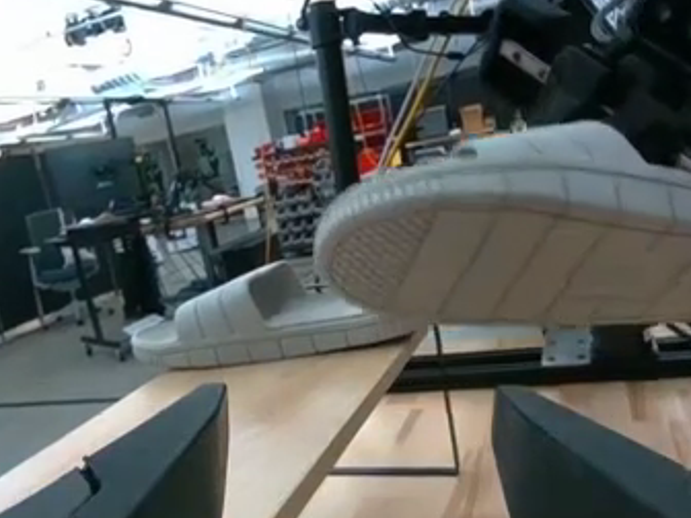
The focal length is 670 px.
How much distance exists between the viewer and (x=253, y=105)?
4.904 m

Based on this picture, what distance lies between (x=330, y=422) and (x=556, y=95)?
0.678 feet

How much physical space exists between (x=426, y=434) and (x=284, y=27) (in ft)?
15.264

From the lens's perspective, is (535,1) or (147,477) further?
(535,1)

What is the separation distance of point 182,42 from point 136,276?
1.821m

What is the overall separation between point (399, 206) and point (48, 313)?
551.9 centimetres

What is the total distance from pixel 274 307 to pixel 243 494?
0.228 m

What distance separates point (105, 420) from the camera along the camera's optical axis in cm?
40.1

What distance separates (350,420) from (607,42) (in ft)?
0.777

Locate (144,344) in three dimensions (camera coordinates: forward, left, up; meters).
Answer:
(0.499, 0.154, -0.065)

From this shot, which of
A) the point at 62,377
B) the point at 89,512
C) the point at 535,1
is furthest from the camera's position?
the point at 62,377

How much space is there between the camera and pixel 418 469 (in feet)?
1.887

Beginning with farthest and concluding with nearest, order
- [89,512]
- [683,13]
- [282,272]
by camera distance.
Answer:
1. [282,272]
2. [683,13]
3. [89,512]

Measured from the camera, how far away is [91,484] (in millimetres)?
68

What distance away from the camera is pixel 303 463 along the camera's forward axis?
0.305 meters

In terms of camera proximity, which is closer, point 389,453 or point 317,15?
point 389,453

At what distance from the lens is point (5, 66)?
483.7 centimetres

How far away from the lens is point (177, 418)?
88 millimetres

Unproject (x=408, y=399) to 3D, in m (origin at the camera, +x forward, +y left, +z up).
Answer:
(0.733, -0.068, -0.156)

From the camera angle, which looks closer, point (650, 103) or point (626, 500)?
point (626, 500)

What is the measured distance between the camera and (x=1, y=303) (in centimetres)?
495.4

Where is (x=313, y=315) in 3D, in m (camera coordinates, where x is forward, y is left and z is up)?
(0.484, 0.024, -0.041)

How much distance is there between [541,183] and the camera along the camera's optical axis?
0.280m
